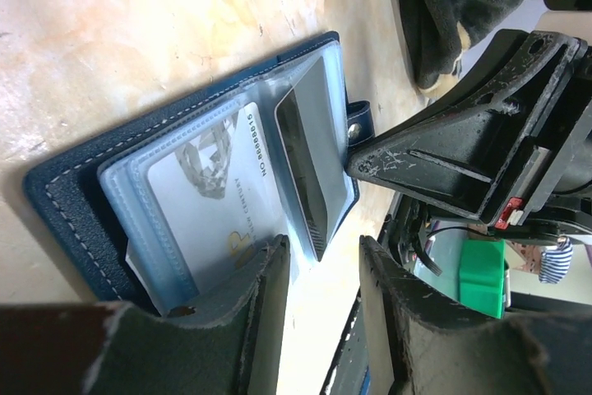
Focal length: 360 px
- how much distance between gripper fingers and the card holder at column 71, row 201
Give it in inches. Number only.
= 3.6
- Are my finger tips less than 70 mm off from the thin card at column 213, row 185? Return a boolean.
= true
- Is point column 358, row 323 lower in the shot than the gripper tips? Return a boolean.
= true
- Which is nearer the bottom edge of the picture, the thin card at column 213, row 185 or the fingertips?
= the fingertips
